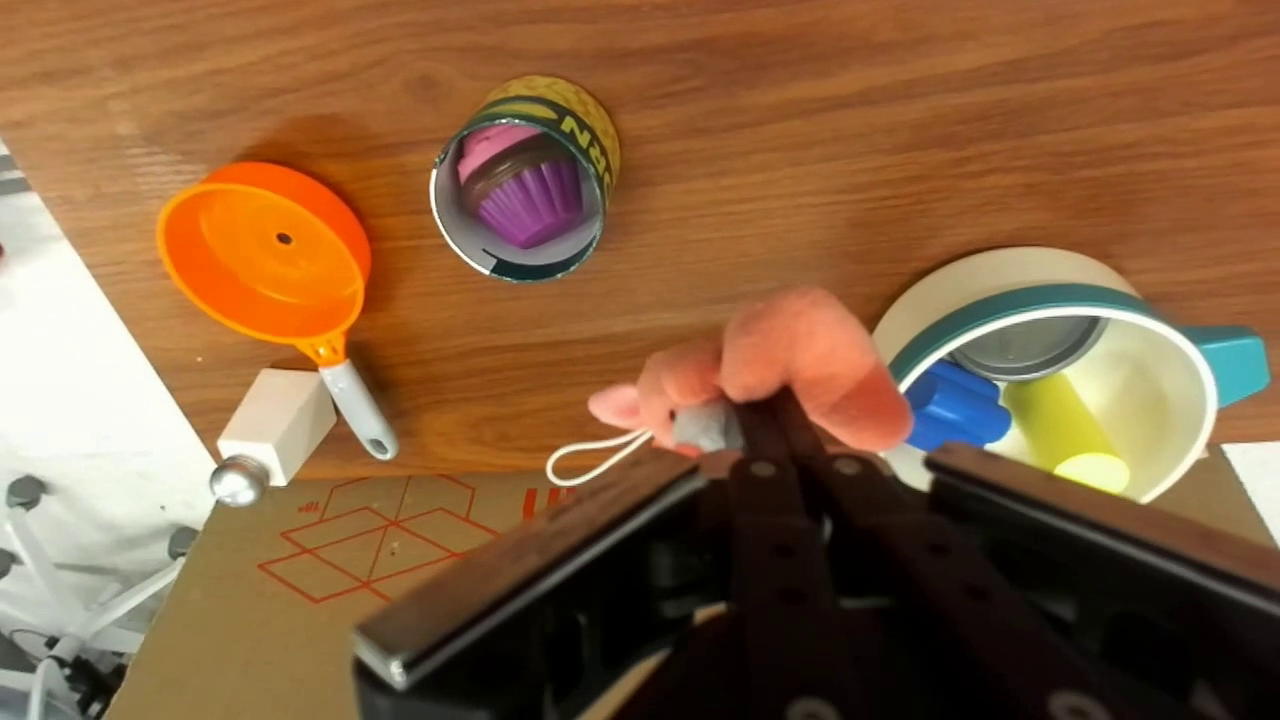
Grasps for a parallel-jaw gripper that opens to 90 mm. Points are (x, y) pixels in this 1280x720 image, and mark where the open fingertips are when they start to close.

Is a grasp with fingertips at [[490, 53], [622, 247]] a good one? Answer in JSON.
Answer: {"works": true}

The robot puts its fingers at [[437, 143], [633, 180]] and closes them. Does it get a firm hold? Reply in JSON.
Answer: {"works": true}

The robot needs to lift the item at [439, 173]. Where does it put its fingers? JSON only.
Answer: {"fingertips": [[439, 110], [627, 229]]}

